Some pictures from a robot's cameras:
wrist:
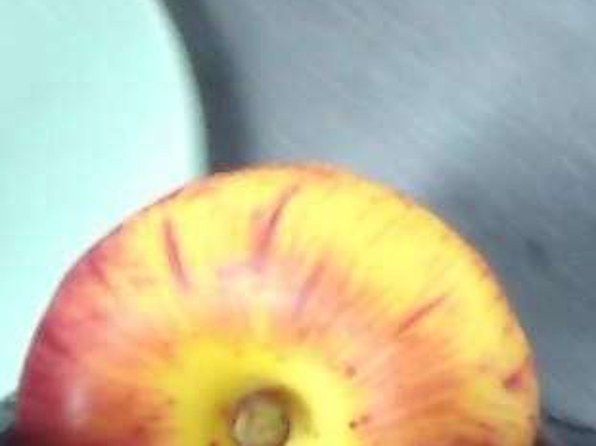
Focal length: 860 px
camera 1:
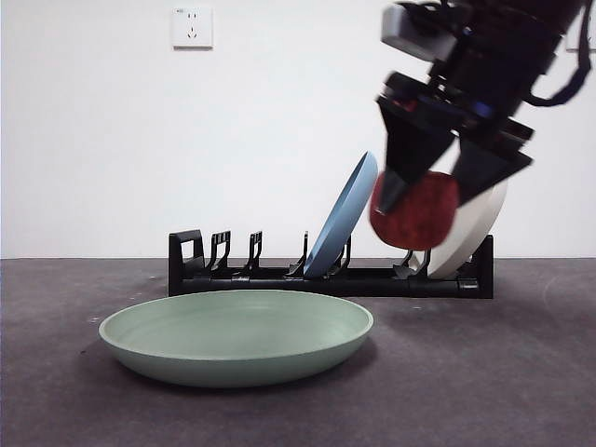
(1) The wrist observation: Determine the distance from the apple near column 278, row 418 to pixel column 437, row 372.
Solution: Approx. 1.9 cm.
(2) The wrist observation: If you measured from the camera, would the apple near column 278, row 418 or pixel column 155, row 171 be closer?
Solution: The apple near column 278, row 418.
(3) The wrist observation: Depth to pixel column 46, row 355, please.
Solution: Approx. 10.6 cm.
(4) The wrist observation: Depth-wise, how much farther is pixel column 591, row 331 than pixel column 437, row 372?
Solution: Approx. 13.5 cm.
